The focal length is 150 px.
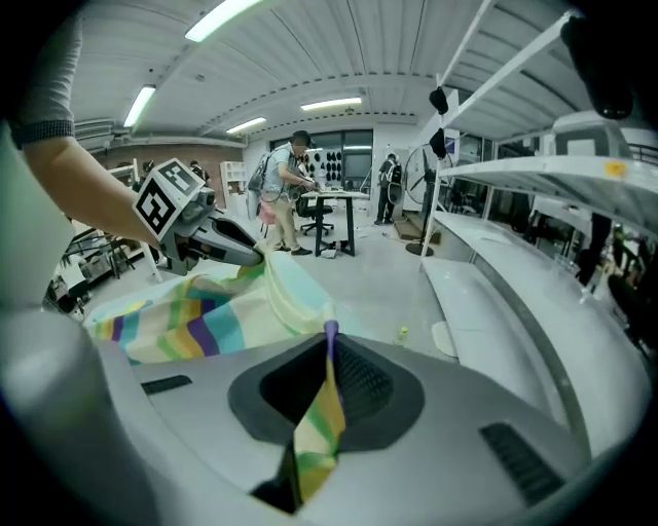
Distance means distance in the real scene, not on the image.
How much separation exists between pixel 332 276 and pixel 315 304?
1.276m

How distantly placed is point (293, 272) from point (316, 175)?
5138mm

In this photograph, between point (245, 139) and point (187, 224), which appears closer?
point (187, 224)

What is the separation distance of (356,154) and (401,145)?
4.338 ft

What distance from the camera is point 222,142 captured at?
353.0cm

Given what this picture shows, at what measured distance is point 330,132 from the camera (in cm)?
393.7

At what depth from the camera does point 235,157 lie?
4.394 metres

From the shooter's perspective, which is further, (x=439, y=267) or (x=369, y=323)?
(x=439, y=267)

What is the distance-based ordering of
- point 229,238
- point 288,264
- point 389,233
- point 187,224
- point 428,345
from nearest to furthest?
point 187,224 < point 229,238 < point 288,264 < point 428,345 < point 389,233

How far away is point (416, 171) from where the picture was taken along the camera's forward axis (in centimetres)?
335.6

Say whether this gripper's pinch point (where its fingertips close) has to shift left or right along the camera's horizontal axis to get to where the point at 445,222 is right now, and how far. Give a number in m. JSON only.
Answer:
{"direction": "right", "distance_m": 0.851}

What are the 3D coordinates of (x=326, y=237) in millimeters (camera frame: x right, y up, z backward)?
(-65, 358, -2573)

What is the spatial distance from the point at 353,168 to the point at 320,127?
5.266 ft

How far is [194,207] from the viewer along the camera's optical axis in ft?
0.557

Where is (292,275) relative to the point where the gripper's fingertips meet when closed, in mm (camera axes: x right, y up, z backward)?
(-77, 16, -231)

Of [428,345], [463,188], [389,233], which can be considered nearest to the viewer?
[428,345]

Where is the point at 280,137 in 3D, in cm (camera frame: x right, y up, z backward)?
(-162.3, 396.0, -415.0)

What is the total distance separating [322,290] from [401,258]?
1.810 m

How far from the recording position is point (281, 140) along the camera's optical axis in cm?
429.1

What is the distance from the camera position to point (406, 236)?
244.4cm

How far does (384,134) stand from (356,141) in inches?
33.37

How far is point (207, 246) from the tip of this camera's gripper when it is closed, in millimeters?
187

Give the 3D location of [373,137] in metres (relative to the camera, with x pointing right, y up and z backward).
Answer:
(1.181, 3.330, -3.518)

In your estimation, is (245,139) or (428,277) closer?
(428,277)

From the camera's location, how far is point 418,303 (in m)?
1.128

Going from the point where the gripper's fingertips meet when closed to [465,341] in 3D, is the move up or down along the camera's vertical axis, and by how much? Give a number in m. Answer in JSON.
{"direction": "down", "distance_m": 0.379}

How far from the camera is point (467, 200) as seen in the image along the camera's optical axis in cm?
353.6
